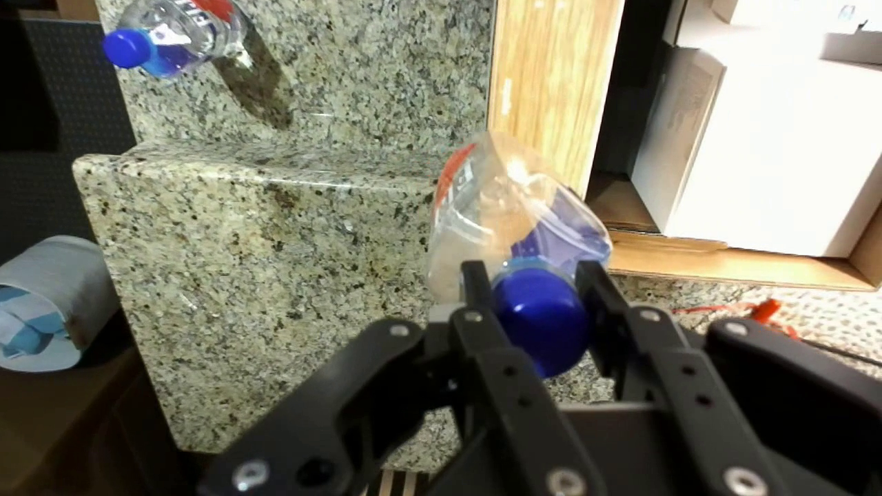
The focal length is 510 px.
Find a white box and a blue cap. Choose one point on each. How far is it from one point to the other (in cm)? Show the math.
White box: pixel (758, 176), depth ≈ 38.9 cm
Blue cap: pixel (540, 311), depth ≈ 14.6 cm
Offset across the image ≈ 22.6 cm
Depth offset = 38.9 - 14.6 = 24.3 cm
Distance = √(offset across the image² + depth offset²) = √(22.6² + 24.3²) = 33.2 cm
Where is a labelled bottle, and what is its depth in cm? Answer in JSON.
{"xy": [173, 33], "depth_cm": 45.8}
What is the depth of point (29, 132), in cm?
159.6
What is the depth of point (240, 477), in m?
0.08
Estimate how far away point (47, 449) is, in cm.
149.1
